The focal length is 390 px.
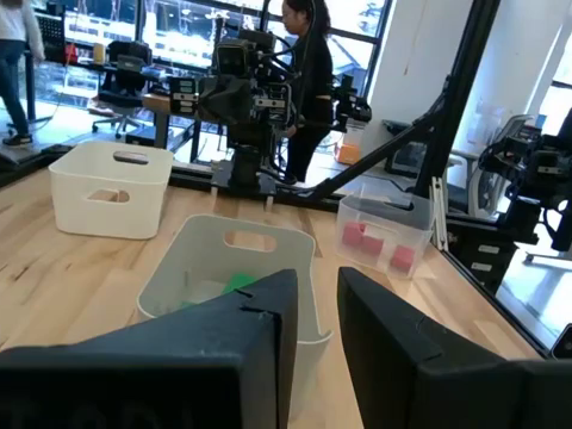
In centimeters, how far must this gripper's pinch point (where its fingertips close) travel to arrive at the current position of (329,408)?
24.7

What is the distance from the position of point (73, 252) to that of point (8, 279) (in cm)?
7.8

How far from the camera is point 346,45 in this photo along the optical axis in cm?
433.9

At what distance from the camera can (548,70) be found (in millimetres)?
3312

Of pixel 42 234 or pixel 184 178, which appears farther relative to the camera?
pixel 184 178

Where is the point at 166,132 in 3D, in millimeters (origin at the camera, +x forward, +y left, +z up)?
(2031, 633, 430)

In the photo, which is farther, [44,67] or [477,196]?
[44,67]

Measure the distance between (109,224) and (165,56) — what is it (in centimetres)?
374.3

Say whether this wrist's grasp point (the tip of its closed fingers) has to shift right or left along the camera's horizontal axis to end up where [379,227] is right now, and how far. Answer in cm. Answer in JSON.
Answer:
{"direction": "right", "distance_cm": 12.7}

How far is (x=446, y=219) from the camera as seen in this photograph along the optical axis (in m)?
0.818

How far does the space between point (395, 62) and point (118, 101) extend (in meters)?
2.987

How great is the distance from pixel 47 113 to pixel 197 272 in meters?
4.546

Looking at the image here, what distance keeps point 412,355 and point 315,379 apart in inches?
12.01

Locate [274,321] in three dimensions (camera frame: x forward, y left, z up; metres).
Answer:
(0.069, 0.002, -0.019)

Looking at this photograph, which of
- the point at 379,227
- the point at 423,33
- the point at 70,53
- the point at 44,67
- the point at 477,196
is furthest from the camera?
the point at 423,33

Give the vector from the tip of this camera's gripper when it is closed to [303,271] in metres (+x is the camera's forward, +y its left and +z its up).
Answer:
(0.311, -0.010, -0.042)

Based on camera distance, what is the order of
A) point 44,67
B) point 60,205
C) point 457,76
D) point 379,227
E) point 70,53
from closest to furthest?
point 60,205
point 379,227
point 457,76
point 70,53
point 44,67

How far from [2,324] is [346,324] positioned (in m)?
0.352

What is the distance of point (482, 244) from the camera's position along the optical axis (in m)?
0.822

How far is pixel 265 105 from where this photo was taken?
58.1 cm

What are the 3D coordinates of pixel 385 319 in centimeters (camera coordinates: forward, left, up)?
(7.2, -1.9, -2.0)

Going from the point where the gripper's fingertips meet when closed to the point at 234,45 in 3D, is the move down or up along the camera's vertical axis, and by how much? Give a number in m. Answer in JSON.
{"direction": "up", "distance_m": 0.265}

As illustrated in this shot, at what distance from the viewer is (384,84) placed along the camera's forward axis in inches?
175.74

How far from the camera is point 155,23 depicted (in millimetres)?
3658

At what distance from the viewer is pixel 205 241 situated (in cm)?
42.8

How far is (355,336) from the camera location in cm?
8.5

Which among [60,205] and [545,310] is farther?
[545,310]
